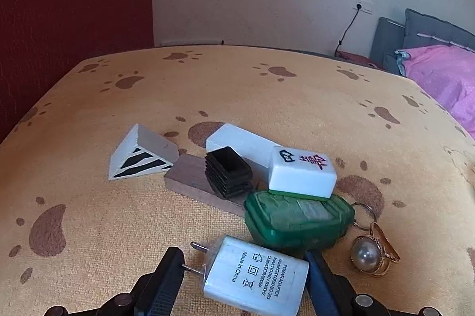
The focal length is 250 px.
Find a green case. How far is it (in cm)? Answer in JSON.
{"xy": [278, 220], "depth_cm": 12.6}
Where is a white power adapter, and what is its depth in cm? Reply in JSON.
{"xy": [247, 276], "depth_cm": 9.9}
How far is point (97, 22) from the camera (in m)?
0.454
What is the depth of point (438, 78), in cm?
95.6
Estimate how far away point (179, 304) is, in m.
0.116
